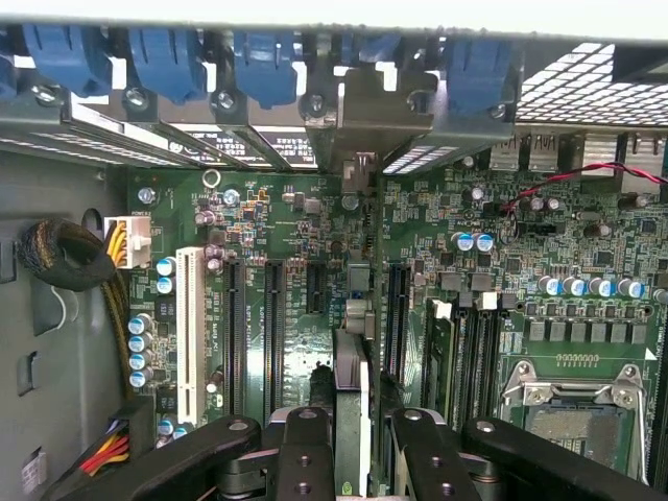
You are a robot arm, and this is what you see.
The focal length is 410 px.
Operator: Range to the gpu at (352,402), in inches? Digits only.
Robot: 5.2
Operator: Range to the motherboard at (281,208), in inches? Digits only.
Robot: 8.0
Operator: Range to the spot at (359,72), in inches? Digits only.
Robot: 3.6
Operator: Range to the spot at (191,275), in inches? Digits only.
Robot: 7.7
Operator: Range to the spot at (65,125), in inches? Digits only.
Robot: 3.8
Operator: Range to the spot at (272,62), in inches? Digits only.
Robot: 3.1
